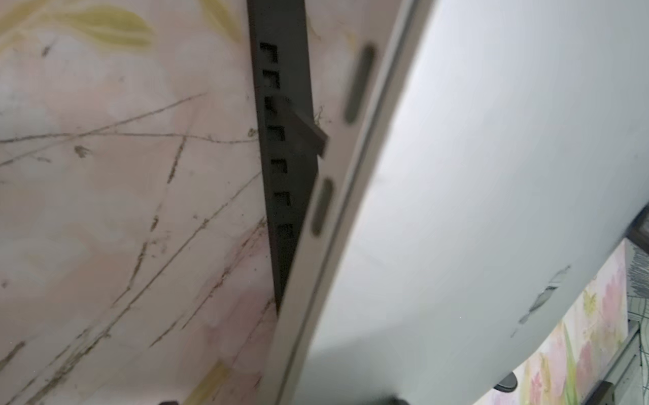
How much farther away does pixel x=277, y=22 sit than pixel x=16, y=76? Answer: around 6.1 centimeters
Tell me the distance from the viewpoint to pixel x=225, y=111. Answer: around 14.1 centimeters
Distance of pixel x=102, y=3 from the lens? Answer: around 11.3 centimeters
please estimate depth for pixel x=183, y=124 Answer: around 12.9 centimeters
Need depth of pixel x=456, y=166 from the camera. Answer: around 5.7 centimeters
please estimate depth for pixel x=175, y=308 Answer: around 12.2 centimeters
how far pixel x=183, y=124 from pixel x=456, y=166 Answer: around 10.7 centimeters
